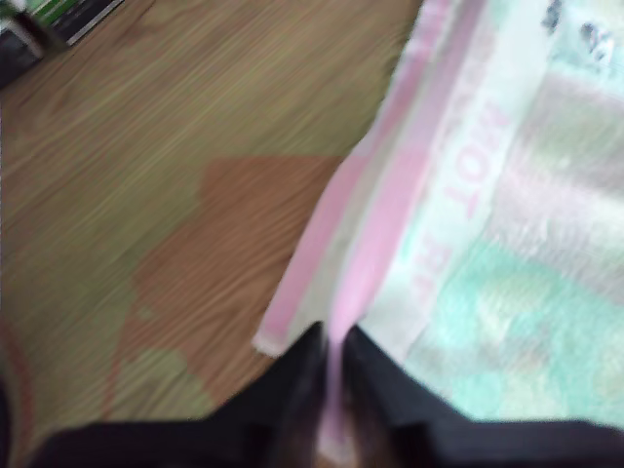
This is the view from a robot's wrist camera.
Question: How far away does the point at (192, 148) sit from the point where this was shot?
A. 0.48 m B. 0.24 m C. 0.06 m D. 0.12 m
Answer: B

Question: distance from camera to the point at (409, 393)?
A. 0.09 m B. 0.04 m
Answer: A

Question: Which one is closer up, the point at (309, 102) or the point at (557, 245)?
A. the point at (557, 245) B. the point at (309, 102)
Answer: A

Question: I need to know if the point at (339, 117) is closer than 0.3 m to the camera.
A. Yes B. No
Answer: A

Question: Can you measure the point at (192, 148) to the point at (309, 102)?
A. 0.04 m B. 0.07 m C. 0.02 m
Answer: B

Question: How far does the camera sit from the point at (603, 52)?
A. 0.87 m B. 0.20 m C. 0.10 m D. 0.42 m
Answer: B

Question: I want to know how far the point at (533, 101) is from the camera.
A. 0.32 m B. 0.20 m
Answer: B

